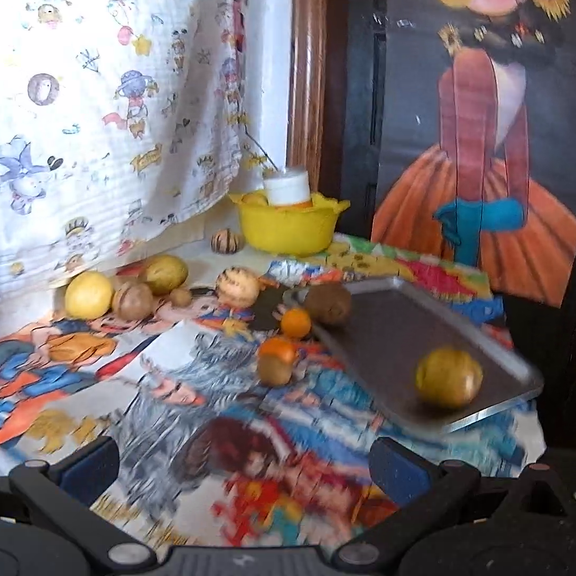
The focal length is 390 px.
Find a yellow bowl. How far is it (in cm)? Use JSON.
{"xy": [300, 232], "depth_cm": 64.2}
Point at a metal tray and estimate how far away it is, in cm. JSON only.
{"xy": [398, 323], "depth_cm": 45.3}
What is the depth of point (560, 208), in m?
0.72
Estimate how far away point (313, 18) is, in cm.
59.5
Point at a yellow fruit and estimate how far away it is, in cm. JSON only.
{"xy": [89, 291], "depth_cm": 41.4}
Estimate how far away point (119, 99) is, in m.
0.35
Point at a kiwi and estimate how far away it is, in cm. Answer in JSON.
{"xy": [327, 304], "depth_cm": 42.9}
